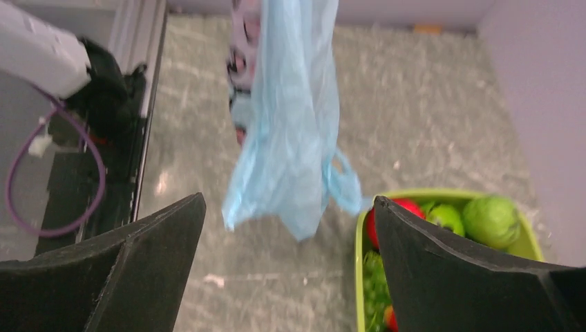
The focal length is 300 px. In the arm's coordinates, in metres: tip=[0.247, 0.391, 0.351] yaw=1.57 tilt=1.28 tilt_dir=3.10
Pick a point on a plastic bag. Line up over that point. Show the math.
Plastic bag: pixel (287, 179)
Spot straight below the gripper: (265, 264)
Gap right in the image ≈ 0.007 m
Gap up in the image ≈ 0.039 m
Image right, in the arm's axes = (cos(yaw), sin(yaw)) = (cos(1.57), sin(1.57)) = (0.001, 1.000)
Image up, in the arm's axes = (-sin(yaw), cos(yaw)) = (-1.000, 0.001)
Move = gap right × image right + gap up × image up = 0.007 × (0.001, 1.000) + 0.039 × (-1.000, 0.001) = (-0.039, 0.007) m
Goal = tip + move = (0.247, 0.391) + (-0.039, 0.007) = (0.208, 0.398) m
Distance to move = √((-0.039)² + 0.007²) = 0.040 m
Lined up to begin with (within 0.02 m)? 0.040 ≥ 0.02, so no
